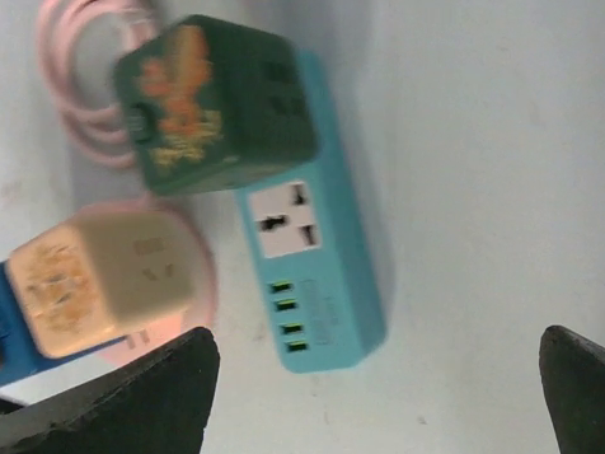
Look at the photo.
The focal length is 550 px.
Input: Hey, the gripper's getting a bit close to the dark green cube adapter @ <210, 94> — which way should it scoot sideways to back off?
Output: Right
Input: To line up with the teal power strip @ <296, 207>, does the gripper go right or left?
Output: Left
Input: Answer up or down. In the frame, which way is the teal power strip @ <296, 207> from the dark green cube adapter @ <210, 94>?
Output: Down
